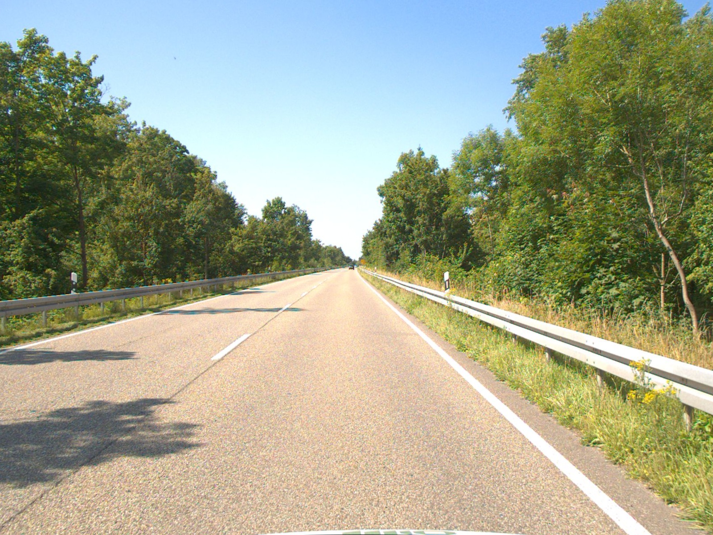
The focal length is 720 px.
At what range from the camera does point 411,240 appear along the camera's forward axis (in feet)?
212

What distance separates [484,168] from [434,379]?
2555 cm

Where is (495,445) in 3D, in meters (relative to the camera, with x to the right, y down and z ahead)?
(1.20, 1.47, 6.23)

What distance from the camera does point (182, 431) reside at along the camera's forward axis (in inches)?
263

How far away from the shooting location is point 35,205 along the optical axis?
33959 mm

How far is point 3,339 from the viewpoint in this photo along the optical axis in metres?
14.0

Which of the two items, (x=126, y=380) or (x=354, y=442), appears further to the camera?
(x=126, y=380)

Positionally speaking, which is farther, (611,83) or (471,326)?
(611,83)

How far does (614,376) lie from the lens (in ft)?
25.6

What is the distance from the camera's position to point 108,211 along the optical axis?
3937 cm

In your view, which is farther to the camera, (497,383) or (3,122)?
(3,122)

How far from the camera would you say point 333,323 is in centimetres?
1898

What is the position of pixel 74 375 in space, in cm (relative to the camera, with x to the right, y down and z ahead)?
(-394, 143, 1008)

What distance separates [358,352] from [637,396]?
7.22 m

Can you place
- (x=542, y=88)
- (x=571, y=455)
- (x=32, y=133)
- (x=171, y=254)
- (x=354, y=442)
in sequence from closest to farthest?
1. (x=571, y=455)
2. (x=354, y=442)
3. (x=542, y=88)
4. (x=32, y=133)
5. (x=171, y=254)

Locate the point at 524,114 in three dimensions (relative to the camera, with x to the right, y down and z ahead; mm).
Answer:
(4984, -4320, 21345)

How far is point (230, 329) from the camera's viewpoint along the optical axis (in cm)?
1723

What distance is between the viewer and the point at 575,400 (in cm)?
731

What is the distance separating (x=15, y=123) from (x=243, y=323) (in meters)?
21.9

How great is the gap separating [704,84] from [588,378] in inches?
360

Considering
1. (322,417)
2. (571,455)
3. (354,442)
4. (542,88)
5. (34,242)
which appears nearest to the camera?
(571,455)

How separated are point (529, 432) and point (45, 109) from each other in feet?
118

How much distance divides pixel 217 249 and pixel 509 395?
61.5 meters
